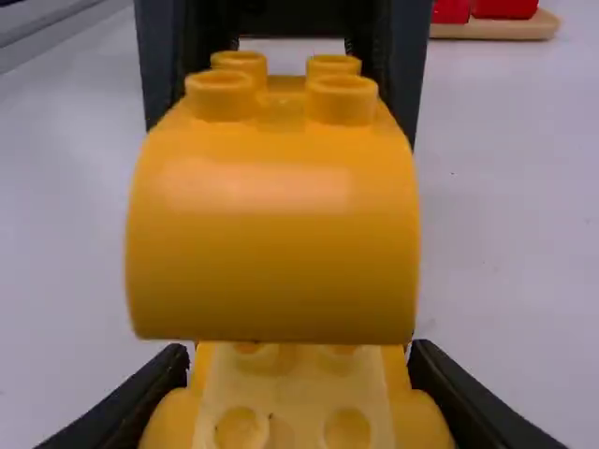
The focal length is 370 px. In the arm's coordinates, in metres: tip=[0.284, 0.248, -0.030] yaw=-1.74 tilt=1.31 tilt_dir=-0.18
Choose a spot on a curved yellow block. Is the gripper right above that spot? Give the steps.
Curved yellow block: pixel (272, 243)
Where the gripper would land: (303, 363)
Offset right in the image ≈ -0.004 m
Offset up in the image ≈ -0.020 m (measured in the arm's xy plane; from this camera angle, the point appears above the landing spot)
Image right, in the arm's axes = (cos(yaw), sin(yaw)) = (cos(-1.74), sin(-1.74)) = (-0.168, -0.986)
Image up, in the arm's axes = (-sin(yaw), cos(yaw)) = (0.986, -0.168)
Move = offset right × image right + offset up × image up = -0.004 × (-0.168, -0.986) + (-0.020) × (0.986, -0.168) = (-0.019, 0.007) m
Goal = tip + move = (0.284, 0.248) + (-0.019, 0.007) = (0.265, 0.255) m
Length of the move = √((-0.019)² + 0.007²) = 0.02025 m
Lined up (within 0.02 m)? 0.02025 ≥ 0.02, so no
